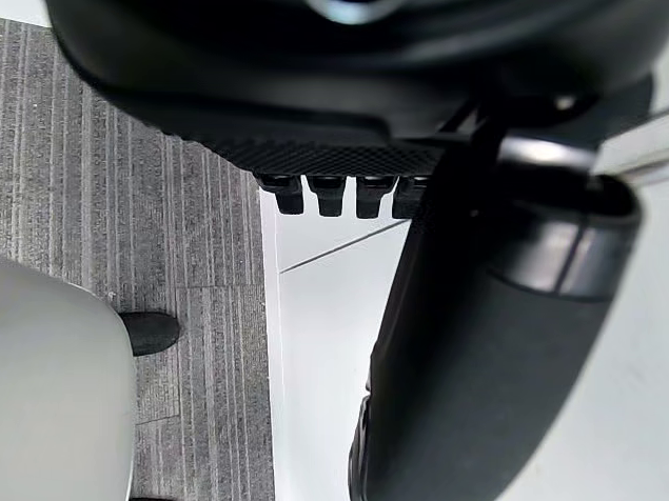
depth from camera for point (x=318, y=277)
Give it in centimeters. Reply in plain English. The distance between the lens and point (x=318, y=277) is 40.3 centimeters.
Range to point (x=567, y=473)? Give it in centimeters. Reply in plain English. From the lens, point (x=567, y=473) is about 14.0 centimeters away.
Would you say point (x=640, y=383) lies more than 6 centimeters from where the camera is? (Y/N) Y
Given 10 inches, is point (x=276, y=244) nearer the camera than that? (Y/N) N
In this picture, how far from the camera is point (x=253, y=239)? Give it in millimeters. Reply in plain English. The z-distance from the camera to point (x=253, y=239) is 636 millimeters.
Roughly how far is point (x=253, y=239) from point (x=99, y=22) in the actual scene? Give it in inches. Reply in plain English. distance from point (x=253, y=239) to point (x=99, y=22) is roughly 23.9 inches
